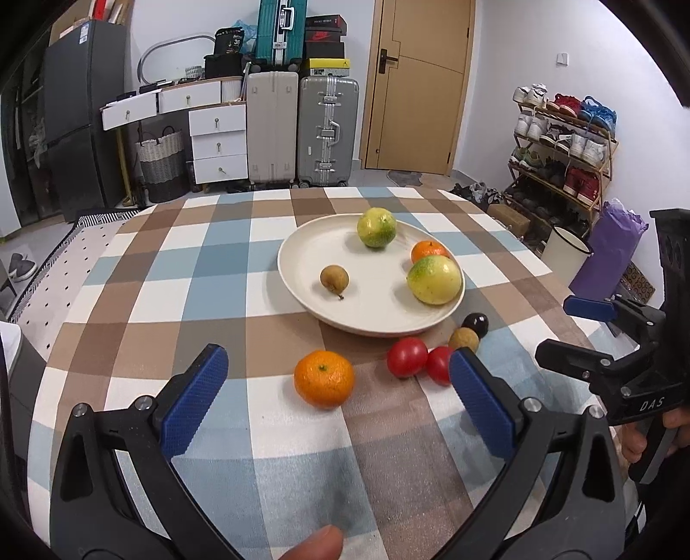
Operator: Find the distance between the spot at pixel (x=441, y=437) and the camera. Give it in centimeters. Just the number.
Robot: 17.1
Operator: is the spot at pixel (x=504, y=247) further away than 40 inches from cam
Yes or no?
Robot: No
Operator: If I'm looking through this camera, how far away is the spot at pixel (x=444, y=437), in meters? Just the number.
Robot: 0.171
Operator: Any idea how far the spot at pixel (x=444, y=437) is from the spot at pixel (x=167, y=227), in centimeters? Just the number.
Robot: 49.1
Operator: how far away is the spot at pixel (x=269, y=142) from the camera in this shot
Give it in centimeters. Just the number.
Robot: 150.6
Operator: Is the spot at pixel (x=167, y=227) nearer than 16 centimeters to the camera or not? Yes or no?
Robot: No
